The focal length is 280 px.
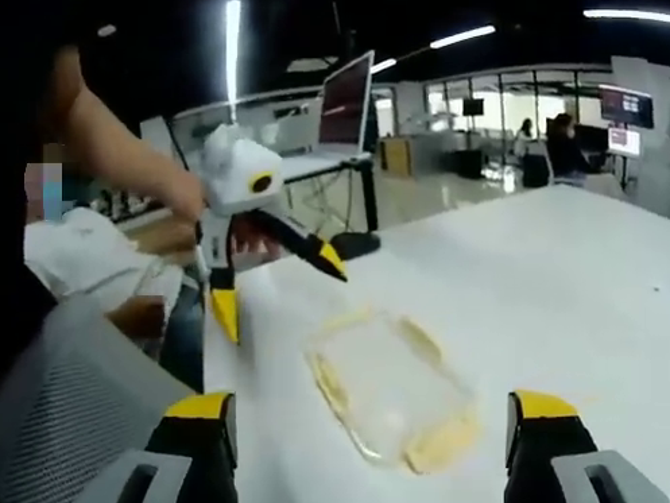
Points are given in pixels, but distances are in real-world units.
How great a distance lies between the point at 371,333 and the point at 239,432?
177 millimetres

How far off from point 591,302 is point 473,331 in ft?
0.608

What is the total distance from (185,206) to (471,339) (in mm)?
341

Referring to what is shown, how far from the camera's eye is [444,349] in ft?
0.862

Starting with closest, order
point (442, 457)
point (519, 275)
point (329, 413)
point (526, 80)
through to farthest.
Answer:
point (442, 457), point (329, 413), point (519, 275), point (526, 80)

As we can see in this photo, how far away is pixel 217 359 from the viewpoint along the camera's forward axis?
0.987 ft

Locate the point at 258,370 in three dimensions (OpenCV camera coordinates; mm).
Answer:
(-85, 125, 279)

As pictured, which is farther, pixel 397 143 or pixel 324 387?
pixel 397 143

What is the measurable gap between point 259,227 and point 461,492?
1.064ft

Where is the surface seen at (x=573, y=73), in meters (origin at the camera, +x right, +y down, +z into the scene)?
(3.916, -3.154, 2.832)

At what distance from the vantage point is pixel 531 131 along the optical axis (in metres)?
3.598

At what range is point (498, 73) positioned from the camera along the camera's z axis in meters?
3.645

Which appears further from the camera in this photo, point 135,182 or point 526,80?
point 526,80

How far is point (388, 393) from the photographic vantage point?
229 mm

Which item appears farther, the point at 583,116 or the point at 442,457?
the point at 583,116

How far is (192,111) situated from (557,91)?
6.586 metres

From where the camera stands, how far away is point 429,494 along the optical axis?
13.4 centimetres

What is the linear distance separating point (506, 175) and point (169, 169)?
4.748m

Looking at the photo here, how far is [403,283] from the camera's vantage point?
0.394 metres

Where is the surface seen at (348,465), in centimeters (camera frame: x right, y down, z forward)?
(0.5, 16.0, 16.9)

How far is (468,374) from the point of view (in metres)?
0.226

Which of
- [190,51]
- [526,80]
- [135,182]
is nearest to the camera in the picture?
[135,182]

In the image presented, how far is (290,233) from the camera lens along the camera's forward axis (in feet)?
1.062
